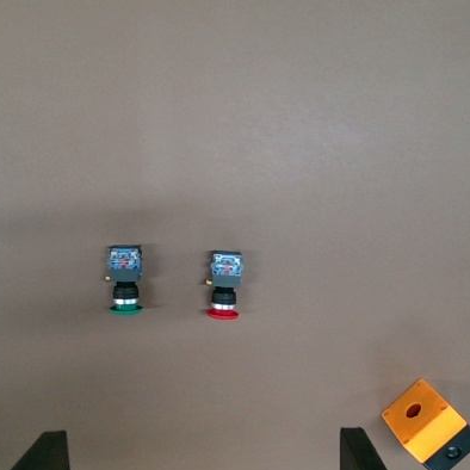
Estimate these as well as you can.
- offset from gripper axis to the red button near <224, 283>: 0.1 inches to the right, then 0.0 inches up.
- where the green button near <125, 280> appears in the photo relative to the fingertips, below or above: Above.
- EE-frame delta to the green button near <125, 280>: 4.3 inches to the left, then 0.2 inches up, then 14.3 inches forward.
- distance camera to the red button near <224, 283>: 20.9 inches.
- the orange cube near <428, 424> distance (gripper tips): 17.6 inches.
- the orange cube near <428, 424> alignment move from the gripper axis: 9.3 inches to the right, then 6.3 inches down.
